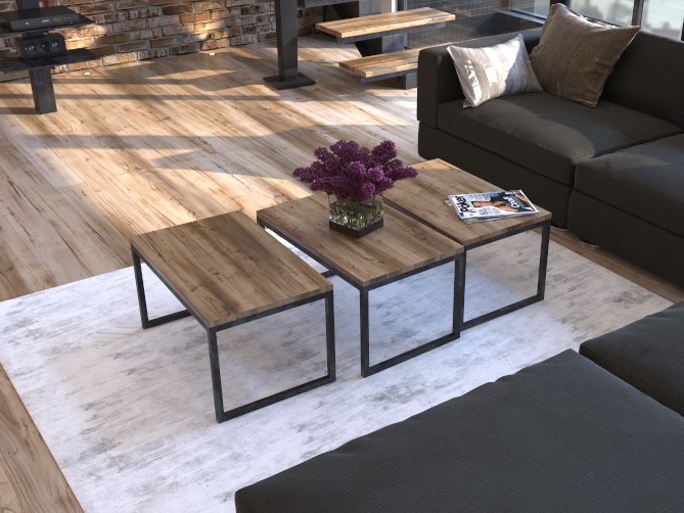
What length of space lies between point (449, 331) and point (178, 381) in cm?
92

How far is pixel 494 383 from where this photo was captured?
2.25m

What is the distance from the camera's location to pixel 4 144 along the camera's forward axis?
4909mm

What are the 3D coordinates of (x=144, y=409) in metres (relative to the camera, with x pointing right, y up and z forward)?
(-0.59, -0.46, 2.77)

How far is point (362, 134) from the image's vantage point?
4958mm

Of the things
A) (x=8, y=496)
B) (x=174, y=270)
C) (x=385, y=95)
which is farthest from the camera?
(x=385, y=95)

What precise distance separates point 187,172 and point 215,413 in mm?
2012

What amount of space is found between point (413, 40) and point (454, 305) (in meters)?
3.87

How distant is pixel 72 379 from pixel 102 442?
1.19ft

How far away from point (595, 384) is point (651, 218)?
1318mm

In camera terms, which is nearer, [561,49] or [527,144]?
[527,144]

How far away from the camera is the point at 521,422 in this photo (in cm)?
206

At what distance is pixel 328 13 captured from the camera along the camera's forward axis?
22.5 feet

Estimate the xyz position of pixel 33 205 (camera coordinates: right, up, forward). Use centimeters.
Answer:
(-139, 23, 417)

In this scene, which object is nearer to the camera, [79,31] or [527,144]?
[527,144]

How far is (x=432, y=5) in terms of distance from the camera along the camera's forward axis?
6.19 meters

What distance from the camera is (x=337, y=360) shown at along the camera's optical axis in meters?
2.97

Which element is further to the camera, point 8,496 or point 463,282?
point 463,282

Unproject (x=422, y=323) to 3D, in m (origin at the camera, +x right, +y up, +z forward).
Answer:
(0.28, -0.23, 3.16)

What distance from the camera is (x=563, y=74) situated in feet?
13.8

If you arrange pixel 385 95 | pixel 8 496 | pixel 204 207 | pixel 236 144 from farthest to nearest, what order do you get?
pixel 385 95 > pixel 236 144 > pixel 204 207 > pixel 8 496

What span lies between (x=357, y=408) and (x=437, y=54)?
2070mm

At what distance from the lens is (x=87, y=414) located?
2.75m
